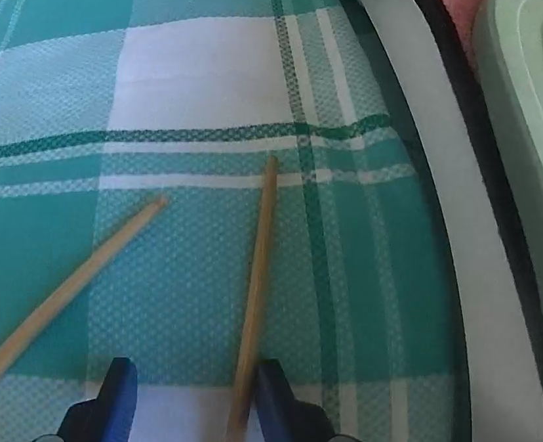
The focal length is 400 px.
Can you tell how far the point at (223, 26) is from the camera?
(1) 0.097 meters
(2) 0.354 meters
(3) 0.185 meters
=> 3
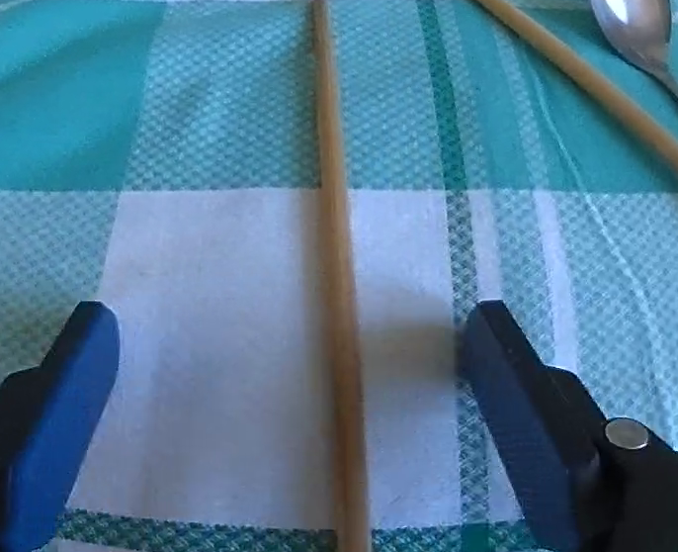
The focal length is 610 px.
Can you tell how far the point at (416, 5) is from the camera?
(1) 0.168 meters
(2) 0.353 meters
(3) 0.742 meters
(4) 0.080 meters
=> 1
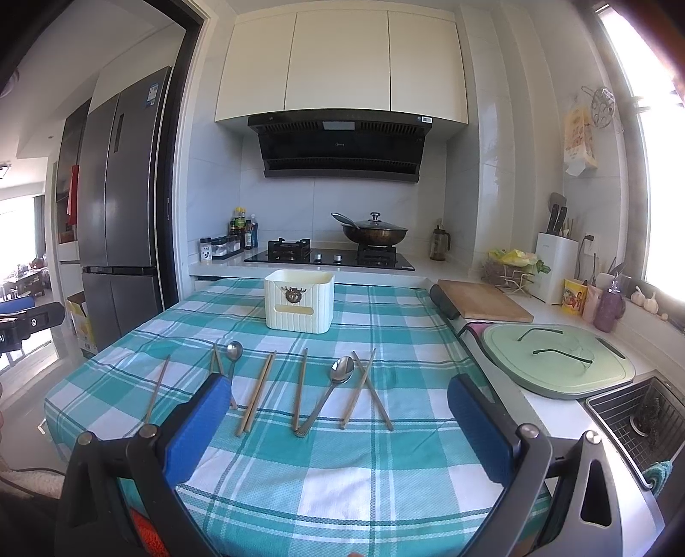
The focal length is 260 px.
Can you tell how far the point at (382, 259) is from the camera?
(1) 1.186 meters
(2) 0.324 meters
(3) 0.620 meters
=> 1
